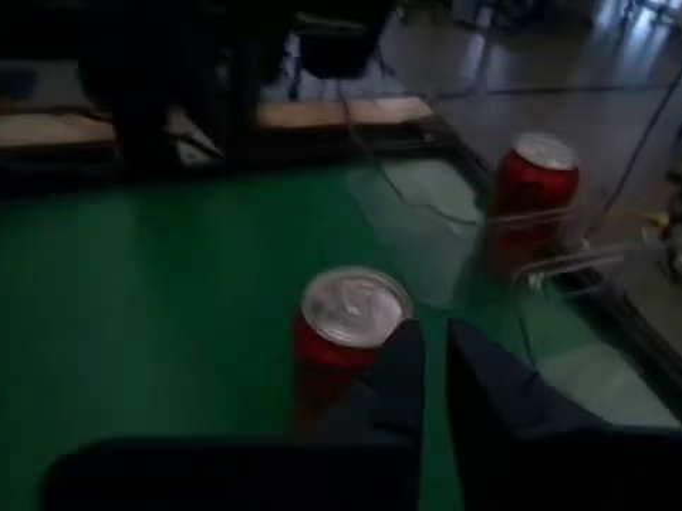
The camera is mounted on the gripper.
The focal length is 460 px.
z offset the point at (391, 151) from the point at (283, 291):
19.3cm
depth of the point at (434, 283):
41.9cm
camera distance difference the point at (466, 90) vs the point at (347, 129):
236.1cm
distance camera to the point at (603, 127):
273.8cm
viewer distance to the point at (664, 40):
426.8cm
